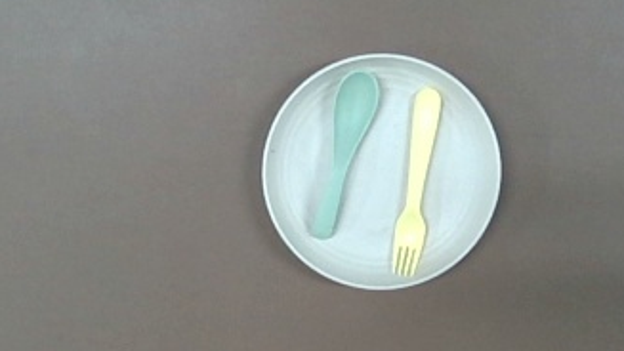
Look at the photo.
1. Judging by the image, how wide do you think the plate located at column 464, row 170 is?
About 20.2 cm, judging by the image.
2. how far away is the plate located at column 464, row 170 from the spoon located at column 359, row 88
They're about 11.4 cm apart.
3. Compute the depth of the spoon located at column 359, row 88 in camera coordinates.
About 62.1 cm.
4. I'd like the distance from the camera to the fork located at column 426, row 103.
Depth: 62.2 cm.
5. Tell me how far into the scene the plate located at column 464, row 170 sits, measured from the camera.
The plate located at column 464, row 170 sits about 63.3 cm away.
